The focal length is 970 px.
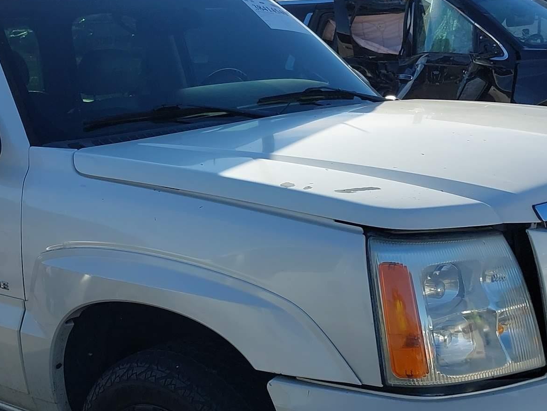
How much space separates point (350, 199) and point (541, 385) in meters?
0.61

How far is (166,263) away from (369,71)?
6212 millimetres

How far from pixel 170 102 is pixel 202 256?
0.98 m

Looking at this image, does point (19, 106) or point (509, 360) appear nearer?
point (509, 360)

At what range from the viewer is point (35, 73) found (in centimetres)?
311

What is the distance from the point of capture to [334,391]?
2217mm

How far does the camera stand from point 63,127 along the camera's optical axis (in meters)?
2.99

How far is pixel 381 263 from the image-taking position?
7.17 feet

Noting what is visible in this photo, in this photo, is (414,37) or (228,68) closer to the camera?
(228,68)

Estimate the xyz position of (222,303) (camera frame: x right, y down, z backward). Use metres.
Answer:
(-0.13, 0.24, -2.36)

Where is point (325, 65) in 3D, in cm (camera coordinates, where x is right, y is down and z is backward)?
(21, -56, -398)

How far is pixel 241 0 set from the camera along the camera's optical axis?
13.3ft

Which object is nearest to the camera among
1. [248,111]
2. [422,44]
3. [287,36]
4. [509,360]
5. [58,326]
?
[509,360]

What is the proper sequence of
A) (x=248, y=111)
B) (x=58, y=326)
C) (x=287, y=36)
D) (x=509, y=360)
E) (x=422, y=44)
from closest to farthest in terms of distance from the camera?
1. (x=509, y=360)
2. (x=58, y=326)
3. (x=248, y=111)
4. (x=287, y=36)
5. (x=422, y=44)

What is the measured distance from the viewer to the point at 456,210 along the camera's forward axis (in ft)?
7.29

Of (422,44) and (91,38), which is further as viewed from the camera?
(422,44)

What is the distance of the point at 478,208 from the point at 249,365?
72cm

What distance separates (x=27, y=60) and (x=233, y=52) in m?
0.88

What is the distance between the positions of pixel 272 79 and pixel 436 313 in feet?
5.46

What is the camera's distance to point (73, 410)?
2980 millimetres

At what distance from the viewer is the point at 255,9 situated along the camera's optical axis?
407cm

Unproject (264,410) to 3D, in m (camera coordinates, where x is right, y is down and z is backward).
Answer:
(-0.02, 0.52, -2.42)

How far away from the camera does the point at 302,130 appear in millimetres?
3053
